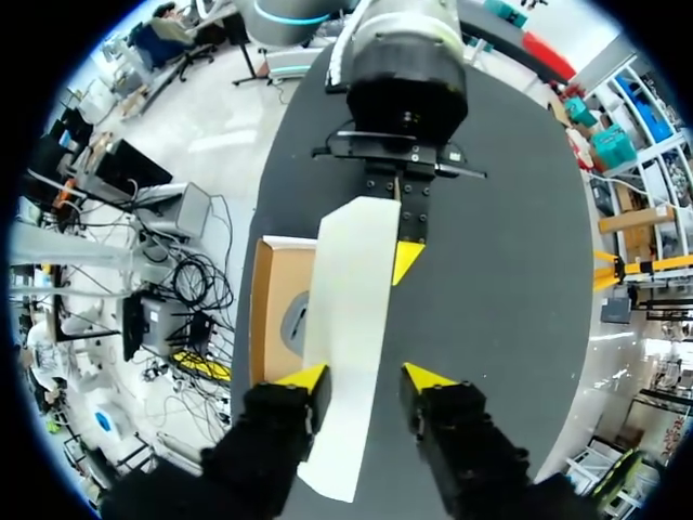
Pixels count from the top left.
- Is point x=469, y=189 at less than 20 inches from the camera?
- yes
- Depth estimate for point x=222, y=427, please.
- 93.5 centimetres from the camera.
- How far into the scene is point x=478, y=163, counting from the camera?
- 30.9 centimetres from the camera.
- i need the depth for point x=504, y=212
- Maybe 30.6 centimetres.
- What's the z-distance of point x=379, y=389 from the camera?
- I'd estimate 27.5 centimetres.
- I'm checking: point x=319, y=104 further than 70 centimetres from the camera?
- no
